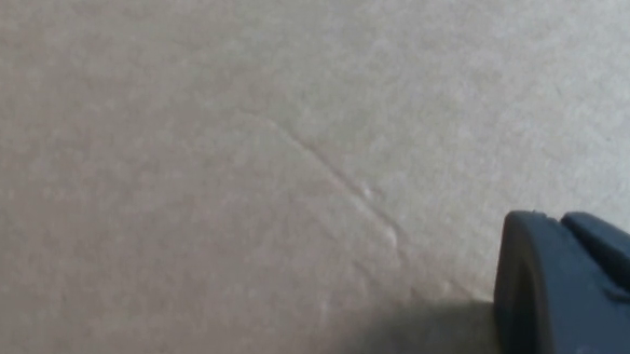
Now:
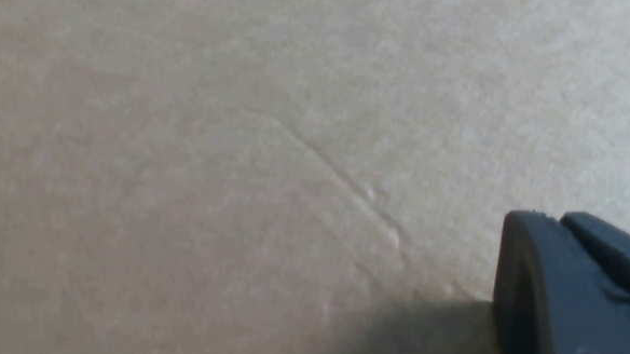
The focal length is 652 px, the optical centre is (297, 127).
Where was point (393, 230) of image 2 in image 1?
[390, 228]
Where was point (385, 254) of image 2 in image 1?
[383, 252]
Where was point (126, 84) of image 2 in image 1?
[123, 88]
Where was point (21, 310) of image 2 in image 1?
[21, 314]
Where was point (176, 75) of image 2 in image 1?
[172, 78]
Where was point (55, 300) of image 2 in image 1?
[55, 304]
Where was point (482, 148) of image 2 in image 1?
[478, 145]
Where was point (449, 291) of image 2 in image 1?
[447, 289]
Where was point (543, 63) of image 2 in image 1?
[538, 59]
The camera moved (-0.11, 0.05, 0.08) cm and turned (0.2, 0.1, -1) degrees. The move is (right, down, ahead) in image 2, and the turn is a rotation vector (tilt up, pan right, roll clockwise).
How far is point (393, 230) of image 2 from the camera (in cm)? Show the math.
Match in image 1: (390, 228)
Lens distortion: small
With the camera's turn undone = (390, 228) rotated by (-0.2, -0.1, 1) degrees = (387, 232)
Shift in x = 387 - 393 = -6 px, too small to triangulate
Depth: about 13.2 cm
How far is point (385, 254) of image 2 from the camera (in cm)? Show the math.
Match in image 1: (383, 252)
Lens distortion: small
With the camera's turn undone = (383, 252) rotated by (-0.2, -0.1, 1) degrees = (380, 256)
Shift in x = 380 - 385 = -5 px, too small to triangulate
Depth: about 12.8 cm
